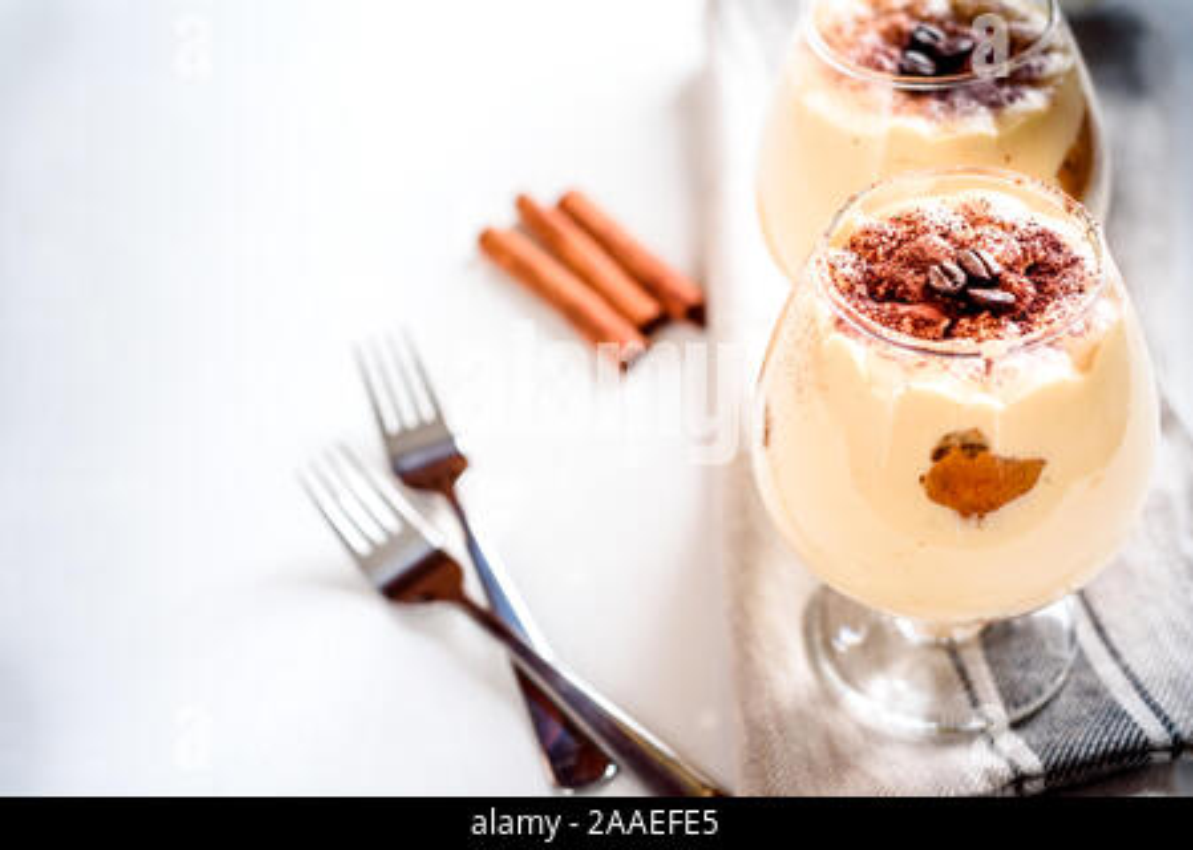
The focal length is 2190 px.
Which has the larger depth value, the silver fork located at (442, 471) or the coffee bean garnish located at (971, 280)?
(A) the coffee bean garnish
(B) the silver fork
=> B
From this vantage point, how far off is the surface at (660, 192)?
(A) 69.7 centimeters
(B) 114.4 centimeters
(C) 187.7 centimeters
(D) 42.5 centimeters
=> A
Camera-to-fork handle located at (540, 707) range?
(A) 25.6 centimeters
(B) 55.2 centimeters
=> B
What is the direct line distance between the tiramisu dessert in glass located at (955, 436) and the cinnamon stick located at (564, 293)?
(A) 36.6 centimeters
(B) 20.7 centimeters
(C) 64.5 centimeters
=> B
